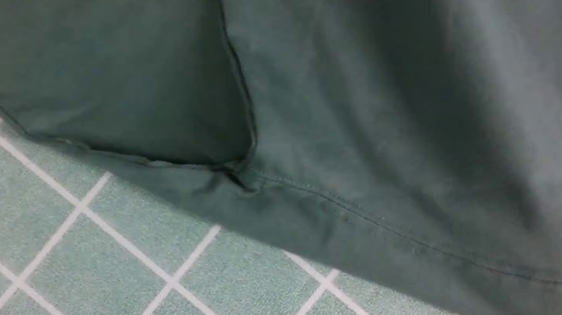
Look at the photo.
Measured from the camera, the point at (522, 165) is 0.28 m away.
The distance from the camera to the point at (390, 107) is 0.28 m.
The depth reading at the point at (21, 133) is 0.28 m.
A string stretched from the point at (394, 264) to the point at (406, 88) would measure 0.07 m.
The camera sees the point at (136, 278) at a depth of 0.28 m.
